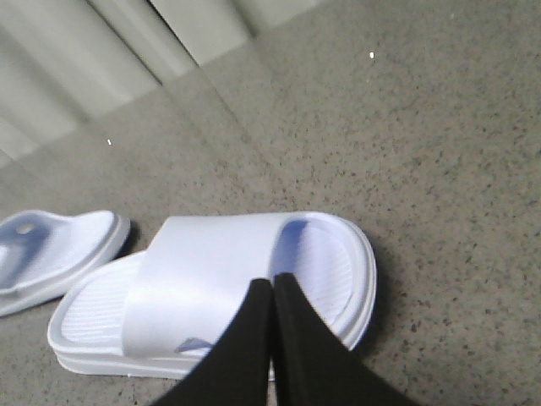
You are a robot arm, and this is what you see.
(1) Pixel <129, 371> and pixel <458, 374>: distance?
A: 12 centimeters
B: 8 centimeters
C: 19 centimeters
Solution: C
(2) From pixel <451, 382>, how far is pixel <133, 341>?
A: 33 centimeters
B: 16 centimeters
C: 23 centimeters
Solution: B
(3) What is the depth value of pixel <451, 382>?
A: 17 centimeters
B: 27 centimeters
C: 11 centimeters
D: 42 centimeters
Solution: A
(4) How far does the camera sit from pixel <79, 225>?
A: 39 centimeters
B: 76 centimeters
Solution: A
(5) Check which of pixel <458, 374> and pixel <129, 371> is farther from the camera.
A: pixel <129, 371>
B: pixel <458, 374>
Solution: A
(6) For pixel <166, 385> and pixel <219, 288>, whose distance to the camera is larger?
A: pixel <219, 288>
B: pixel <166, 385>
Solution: B
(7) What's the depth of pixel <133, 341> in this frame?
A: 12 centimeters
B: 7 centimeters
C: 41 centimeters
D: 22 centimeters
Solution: D
